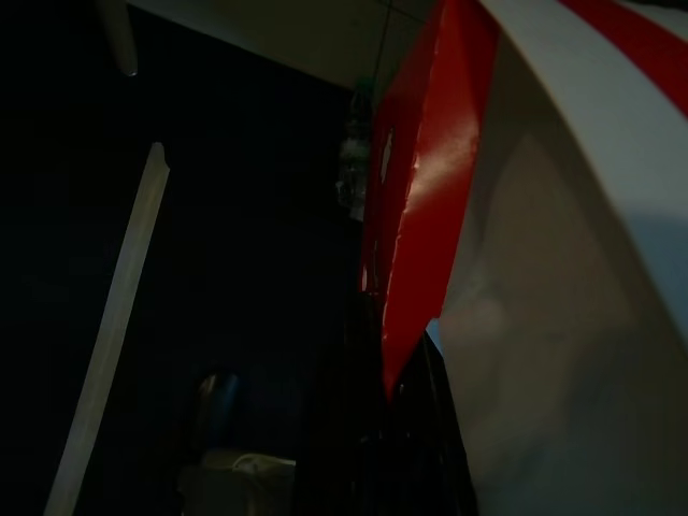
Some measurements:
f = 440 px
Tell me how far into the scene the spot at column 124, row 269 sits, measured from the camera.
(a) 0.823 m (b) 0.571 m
b
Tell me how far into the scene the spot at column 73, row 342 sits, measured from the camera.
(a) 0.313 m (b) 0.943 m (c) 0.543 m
c
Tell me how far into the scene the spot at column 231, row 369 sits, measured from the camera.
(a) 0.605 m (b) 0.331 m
a
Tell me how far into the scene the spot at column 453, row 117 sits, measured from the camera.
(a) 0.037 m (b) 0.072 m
b
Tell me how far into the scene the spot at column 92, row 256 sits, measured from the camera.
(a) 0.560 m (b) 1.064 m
a
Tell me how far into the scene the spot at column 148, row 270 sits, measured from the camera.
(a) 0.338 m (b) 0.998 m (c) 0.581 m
c
